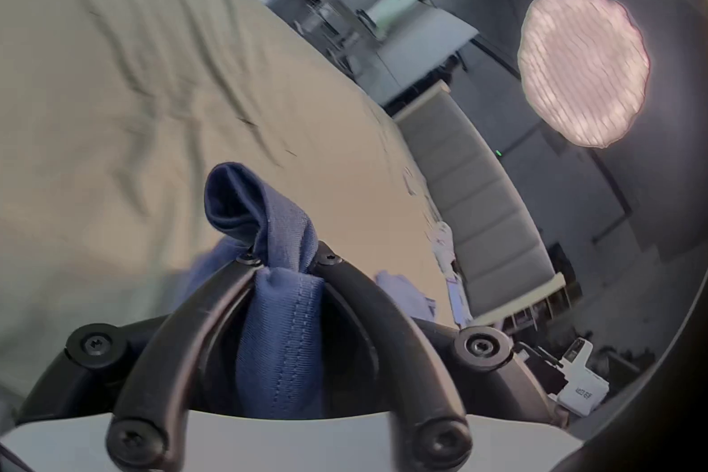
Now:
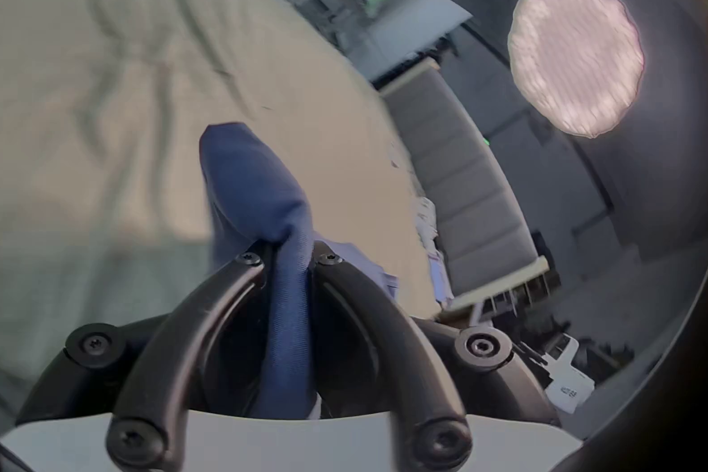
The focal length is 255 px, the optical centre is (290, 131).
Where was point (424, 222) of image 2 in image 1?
[442, 247]
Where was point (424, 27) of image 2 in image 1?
[433, 47]
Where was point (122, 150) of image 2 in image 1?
[162, 209]
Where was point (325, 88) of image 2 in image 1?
[341, 123]
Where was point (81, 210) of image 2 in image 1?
[130, 268]
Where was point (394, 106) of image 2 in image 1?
[407, 131]
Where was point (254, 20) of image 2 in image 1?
[271, 60]
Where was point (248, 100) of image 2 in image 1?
[273, 147]
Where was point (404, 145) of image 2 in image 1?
[420, 171]
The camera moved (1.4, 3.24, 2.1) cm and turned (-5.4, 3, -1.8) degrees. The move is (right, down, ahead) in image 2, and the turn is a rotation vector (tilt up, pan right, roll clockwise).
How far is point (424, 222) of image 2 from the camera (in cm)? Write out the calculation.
In image 1: (442, 247)
Lens distortion: too large to triangulate
Depth ≈ 71.8 cm
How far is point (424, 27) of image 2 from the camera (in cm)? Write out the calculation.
In image 1: (433, 47)
Lens distortion: too large to triangulate
Depth ≈ 276.6 cm
